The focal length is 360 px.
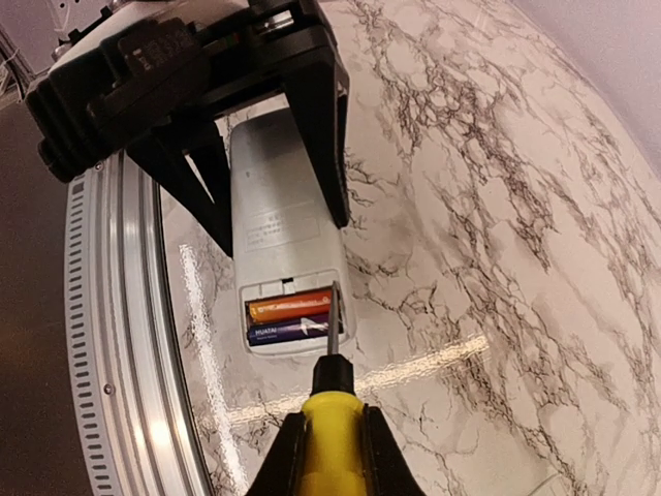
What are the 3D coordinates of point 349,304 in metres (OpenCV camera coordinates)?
(0.013, 0.027, 0.164)

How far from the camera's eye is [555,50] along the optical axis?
498mm

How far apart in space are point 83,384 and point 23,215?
0.859 ft

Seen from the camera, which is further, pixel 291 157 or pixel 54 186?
pixel 54 186

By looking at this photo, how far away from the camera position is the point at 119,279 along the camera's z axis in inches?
13.19

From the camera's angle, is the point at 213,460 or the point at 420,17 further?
the point at 420,17

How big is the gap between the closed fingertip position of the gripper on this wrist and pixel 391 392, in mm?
221

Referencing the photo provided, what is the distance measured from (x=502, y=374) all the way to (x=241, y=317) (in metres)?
0.262

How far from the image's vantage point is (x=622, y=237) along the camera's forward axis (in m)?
0.347

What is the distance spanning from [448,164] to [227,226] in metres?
0.296

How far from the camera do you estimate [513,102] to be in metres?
0.430

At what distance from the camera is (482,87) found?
0.441 m

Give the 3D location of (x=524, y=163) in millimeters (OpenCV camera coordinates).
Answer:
(251, -102, 387)

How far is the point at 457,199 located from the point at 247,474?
0.343m

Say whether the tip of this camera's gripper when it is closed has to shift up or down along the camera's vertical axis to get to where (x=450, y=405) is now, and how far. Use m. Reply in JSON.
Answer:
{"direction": "down", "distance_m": 0.093}

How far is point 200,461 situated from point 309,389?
122mm

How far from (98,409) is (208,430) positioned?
0.121 meters

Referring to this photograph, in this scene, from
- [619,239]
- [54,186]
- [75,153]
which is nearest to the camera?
[75,153]

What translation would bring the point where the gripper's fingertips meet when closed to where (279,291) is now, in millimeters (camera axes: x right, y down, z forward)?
(-22, -30, 66)

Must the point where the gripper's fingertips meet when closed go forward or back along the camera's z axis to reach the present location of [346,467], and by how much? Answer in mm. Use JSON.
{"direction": "back", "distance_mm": 21}

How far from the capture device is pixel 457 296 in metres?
0.325

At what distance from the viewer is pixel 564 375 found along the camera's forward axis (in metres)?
0.288

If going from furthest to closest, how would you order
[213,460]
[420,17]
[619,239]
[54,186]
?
[420,17]
[54,186]
[619,239]
[213,460]

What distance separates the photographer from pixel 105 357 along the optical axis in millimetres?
302

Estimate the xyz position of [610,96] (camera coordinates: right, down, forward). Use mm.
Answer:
(512, -264, 449)

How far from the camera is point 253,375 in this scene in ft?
0.983

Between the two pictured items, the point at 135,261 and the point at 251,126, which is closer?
the point at 251,126
